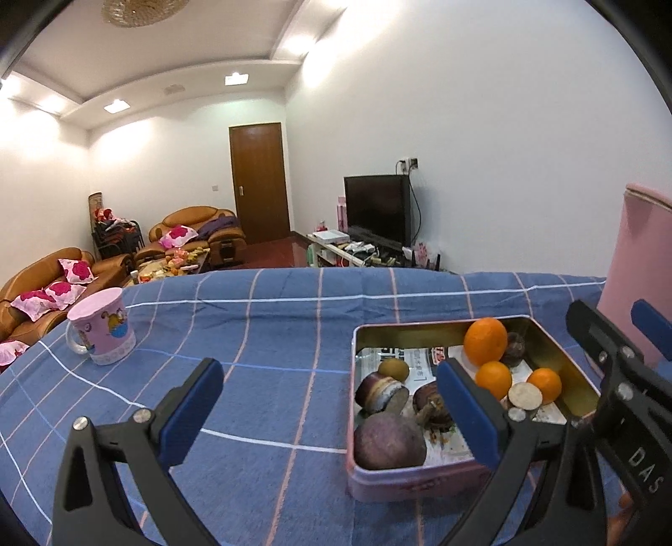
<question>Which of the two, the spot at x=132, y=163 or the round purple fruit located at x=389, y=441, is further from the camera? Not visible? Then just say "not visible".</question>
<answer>spot at x=132, y=163</answer>
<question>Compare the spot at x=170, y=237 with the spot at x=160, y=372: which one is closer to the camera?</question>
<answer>spot at x=160, y=372</answer>
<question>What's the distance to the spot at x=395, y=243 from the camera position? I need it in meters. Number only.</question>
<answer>1.584</answer>
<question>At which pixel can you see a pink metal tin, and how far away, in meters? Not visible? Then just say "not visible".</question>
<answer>x=420, y=483, 0.106 meters</answer>
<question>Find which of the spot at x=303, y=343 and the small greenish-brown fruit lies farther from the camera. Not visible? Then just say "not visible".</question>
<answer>spot at x=303, y=343</answer>
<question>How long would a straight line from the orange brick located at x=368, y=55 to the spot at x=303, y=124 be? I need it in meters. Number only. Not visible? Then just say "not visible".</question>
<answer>not visible</answer>
